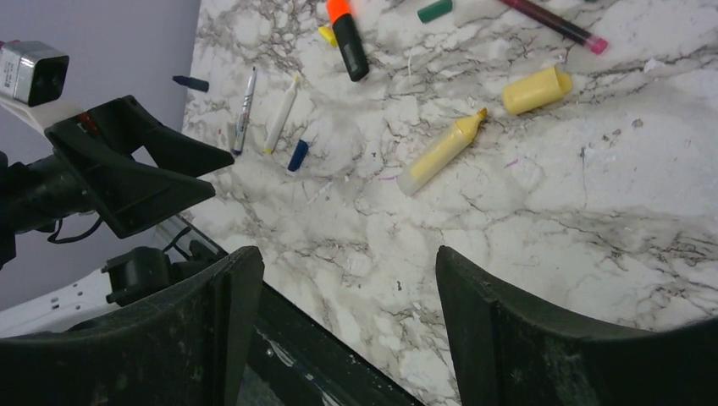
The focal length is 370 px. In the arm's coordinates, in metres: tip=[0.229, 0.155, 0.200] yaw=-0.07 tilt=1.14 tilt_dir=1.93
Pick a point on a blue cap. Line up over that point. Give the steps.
Blue cap: at (302, 147)
Going straight down, the gripper lands at: (517, 244)
Gap right in the picture ≈ -0.252 m
Gap up in the picture ≈ 0.121 m
Picture right, in the arm's axes = (cos(yaw), sin(yaw)) = (cos(-0.07), sin(-0.07)) = (0.998, -0.070)
Picture up, in the arm's axes = (-sin(yaw), cos(yaw)) = (0.070, 0.998)
Move = gap right × picture right + gap up × picture up = -0.252 × (0.998, -0.070) + 0.121 × (0.070, 0.998) = (-0.243, 0.138) m
New position = tip + move = (0.229, 0.155) + (-0.243, 0.138) = (-0.014, 0.293) m
Length of the move = √((-0.243)² + 0.138²) = 0.279 m
Already lined up (within 0.02 m)? 0.279 ≥ 0.02, so no
